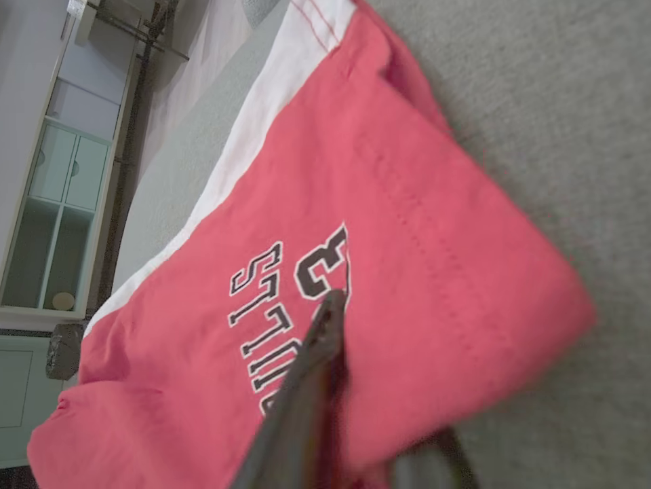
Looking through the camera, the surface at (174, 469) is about 0.121 m away.
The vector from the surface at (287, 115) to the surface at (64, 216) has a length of 2.155 m.
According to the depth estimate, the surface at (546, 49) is 0.083 m from the camera.
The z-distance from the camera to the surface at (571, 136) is 0.073 m.
